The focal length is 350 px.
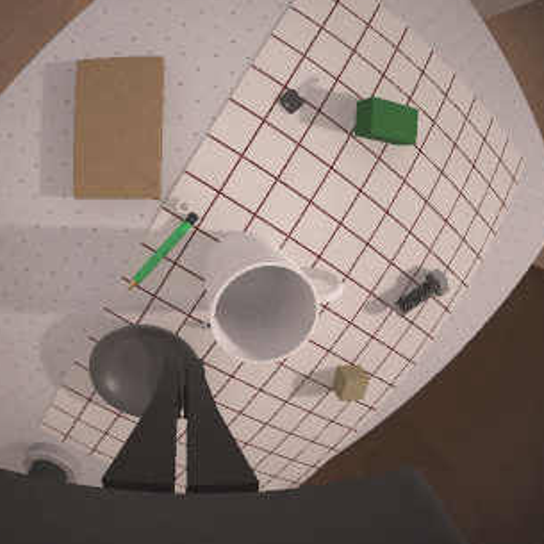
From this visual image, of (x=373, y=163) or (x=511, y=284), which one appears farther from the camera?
(x=511, y=284)

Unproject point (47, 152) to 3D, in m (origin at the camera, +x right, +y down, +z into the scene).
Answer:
(-0.219, -0.119, 0.278)

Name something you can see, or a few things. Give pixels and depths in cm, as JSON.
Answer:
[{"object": "box", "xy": [118, 127], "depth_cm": 27.2}, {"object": "pen", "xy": [163, 250], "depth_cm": 32.4}, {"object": "key", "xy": [296, 97], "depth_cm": 31.6}, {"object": "bolt", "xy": [423, 291], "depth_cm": 39.6}, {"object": "mug", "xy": [263, 298], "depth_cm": 36.9}, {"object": "block", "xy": [386, 122], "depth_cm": 31.1}]

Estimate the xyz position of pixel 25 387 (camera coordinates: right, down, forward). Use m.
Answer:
(-0.303, 0.159, 0.347)

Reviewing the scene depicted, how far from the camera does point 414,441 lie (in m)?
0.603

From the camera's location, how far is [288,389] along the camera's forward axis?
1.377 feet

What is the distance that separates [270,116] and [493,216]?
0.340 meters

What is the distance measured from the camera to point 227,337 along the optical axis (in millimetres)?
279

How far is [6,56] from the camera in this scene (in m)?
0.777

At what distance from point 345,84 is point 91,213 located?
0.296 metres

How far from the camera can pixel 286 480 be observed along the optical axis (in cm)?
48.0

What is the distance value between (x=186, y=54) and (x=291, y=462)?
1.768 ft

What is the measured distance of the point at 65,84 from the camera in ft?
0.858

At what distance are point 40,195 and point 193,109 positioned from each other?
18.1 cm

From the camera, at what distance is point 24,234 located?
29.5cm

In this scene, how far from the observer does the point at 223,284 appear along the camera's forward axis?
0.793 ft
